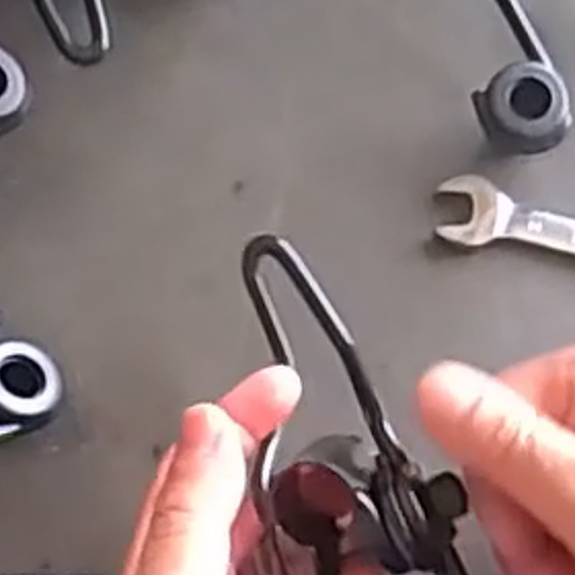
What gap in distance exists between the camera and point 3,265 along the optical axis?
1.558 ft

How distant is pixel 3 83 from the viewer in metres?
0.45

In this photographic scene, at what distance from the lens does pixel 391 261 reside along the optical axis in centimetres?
46.4

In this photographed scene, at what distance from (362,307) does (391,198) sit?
0.148 ft

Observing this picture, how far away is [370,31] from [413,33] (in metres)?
0.02

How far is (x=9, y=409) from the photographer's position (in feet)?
1.39

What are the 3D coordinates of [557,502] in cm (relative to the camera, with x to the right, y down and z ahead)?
(7.1, 5.6, 31.2)

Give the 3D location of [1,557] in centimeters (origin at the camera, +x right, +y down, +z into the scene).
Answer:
(-10.3, 9.7, 43.7)

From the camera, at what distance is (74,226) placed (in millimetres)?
480

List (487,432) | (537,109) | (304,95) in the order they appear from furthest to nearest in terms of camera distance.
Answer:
(304,95)
(537,109)
(487,432)

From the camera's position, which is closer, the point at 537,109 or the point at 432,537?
the point at 432,537

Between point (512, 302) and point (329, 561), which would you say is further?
point (512, 302)

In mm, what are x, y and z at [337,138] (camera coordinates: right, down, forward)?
(20, -58, 484)

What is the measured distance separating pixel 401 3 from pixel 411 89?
41mm

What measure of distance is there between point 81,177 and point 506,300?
0.17 m

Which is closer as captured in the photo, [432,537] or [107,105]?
[432,537]

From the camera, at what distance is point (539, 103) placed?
17.65 inches

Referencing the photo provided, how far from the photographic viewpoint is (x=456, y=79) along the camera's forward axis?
0.48 m

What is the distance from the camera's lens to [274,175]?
481 millimetres

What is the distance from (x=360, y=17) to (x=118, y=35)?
100 millimetres

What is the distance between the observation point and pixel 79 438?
0.45 m

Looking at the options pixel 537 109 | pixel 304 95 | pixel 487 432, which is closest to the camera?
pixel 487 432

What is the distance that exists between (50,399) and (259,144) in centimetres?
13.1
